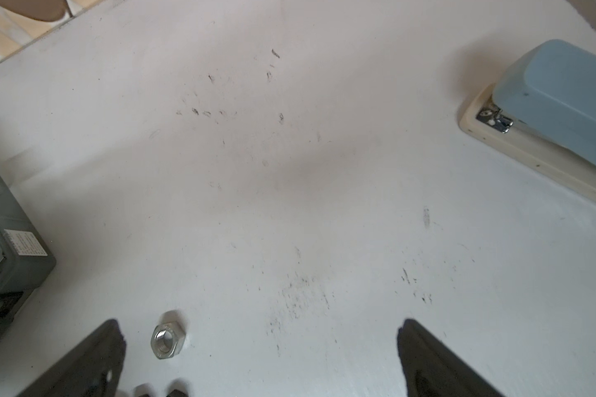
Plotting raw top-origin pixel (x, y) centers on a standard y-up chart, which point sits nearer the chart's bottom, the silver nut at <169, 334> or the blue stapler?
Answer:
The blue stapler.
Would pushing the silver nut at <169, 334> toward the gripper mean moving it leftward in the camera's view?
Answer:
No.
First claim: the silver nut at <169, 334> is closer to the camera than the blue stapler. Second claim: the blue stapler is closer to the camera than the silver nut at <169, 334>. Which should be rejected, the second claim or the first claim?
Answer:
The first claim.
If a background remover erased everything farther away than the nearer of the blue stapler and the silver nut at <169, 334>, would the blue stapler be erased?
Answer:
No.
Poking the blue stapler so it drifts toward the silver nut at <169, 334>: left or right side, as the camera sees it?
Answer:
Right.
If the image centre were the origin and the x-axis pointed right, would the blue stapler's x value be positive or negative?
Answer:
Positive.
